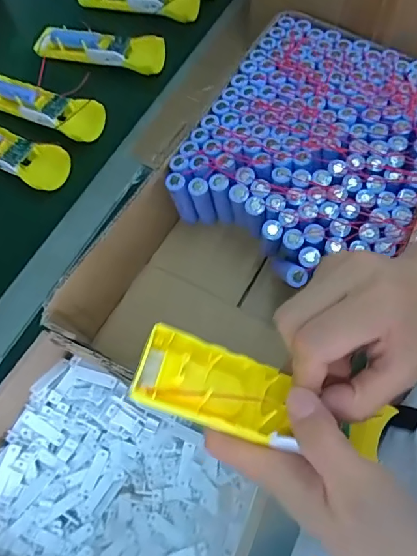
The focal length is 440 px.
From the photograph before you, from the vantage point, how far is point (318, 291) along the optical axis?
22.5 centimetres

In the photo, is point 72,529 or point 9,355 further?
point 9,355

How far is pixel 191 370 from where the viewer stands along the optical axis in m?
0.243

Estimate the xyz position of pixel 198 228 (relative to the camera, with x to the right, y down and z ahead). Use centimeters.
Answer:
(-0.9, -5.2, 45.7)

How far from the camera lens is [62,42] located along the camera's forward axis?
1.815ft

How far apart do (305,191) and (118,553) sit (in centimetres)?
33.0

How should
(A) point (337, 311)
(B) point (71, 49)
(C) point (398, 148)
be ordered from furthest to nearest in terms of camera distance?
(B) point (71, 49) → (C) point (398, 148) → (A) point (337, 311)

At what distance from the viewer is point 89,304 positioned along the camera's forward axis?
39.0cm

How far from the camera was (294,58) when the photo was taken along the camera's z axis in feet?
1.444

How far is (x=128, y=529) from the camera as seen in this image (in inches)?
13.63

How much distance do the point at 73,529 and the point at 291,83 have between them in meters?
0.437

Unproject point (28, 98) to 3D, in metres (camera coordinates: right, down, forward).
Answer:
(-0.199, -0.203, 0.512)

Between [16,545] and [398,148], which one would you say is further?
[398,148]

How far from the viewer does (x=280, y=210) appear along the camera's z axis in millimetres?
385

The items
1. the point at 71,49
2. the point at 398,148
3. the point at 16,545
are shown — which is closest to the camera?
the point at 16,545

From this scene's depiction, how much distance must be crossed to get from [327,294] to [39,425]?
266 mm

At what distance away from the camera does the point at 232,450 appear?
23.6cm

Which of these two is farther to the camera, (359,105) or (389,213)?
(359,105)

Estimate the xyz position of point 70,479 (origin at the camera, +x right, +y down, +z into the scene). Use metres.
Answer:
(-0.108, 0.159, 0.358)

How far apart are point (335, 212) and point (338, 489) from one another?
24.1cm

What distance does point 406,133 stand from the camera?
39.7cm

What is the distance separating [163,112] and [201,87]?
0.193ft

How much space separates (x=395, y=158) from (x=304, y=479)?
0.990 feet
